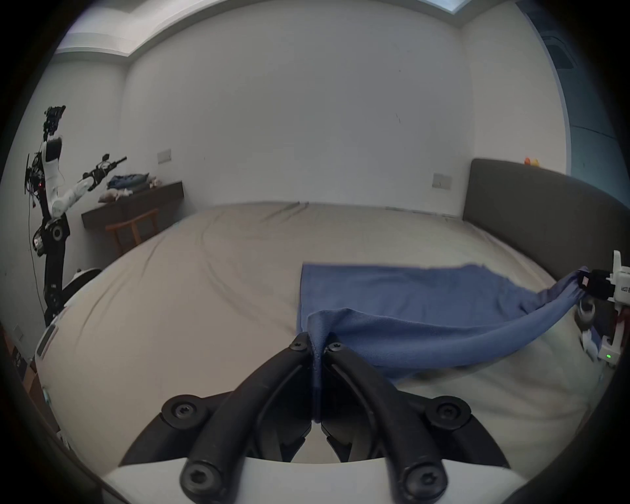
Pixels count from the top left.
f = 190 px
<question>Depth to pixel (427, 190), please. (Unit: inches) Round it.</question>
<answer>Approximately 45 inches.</answer>
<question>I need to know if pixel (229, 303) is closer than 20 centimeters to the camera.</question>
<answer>no</answer>
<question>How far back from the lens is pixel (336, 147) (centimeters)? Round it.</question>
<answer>Looks like 107 centimeters.</answer>
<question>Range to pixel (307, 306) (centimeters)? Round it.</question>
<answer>The depth is 37 centimeters.</answer>
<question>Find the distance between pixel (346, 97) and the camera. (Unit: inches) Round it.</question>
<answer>Around 36 inches.</answer>
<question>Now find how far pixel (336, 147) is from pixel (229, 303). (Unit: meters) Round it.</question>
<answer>It comes to 1.10 meters.</answer>
